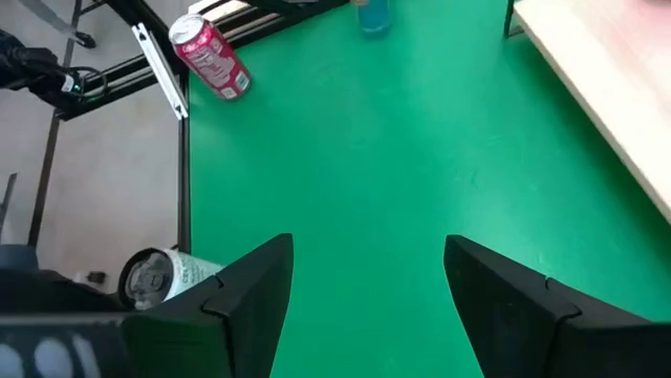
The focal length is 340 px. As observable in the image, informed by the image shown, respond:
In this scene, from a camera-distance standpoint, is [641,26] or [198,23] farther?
[198,23]

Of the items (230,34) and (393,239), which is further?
(230,34)

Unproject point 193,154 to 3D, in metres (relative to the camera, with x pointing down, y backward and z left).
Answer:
(-0.059, -0.534, 0.231)

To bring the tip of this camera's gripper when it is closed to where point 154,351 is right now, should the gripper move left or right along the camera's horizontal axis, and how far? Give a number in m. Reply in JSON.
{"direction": "left", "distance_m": 0.033}

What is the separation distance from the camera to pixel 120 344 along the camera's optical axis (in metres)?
0.04

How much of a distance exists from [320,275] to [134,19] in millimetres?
487

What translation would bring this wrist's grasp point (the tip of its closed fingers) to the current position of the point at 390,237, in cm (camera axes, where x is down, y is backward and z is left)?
(3.4, -28.8, -4.8)

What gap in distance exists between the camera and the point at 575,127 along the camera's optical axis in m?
0.39

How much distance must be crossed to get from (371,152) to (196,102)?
1.088 feet

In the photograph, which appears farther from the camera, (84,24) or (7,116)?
(84,24)

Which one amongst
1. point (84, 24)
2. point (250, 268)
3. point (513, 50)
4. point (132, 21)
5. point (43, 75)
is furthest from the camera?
point (84, 24)

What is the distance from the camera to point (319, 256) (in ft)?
1.35

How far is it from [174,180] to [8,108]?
2312mm

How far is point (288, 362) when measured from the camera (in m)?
0.37

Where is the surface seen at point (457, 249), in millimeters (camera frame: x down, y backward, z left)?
(17, -99, -34)

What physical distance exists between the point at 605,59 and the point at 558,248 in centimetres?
20.7

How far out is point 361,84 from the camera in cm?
49.5

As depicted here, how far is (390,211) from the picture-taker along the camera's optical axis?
0.41 metres

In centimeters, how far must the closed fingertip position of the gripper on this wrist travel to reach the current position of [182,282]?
22.7

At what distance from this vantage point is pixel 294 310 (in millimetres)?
395

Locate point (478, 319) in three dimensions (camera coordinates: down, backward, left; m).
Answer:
(0.033, -0.088, -0.036)

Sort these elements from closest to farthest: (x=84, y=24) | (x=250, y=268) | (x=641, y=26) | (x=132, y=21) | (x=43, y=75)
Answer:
(x=250, y=268)
(x=641, y=26)
(x=132, y=21)
(x=43, y=75)
(x=84, y=24)

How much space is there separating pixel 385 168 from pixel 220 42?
291 millimetres

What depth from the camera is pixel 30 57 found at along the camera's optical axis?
565 mm

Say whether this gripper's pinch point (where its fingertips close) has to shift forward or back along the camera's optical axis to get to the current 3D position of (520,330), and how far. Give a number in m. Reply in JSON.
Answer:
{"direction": "back", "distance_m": 0.038}

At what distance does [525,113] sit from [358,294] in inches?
11.57

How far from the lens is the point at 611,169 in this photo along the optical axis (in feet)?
1.18
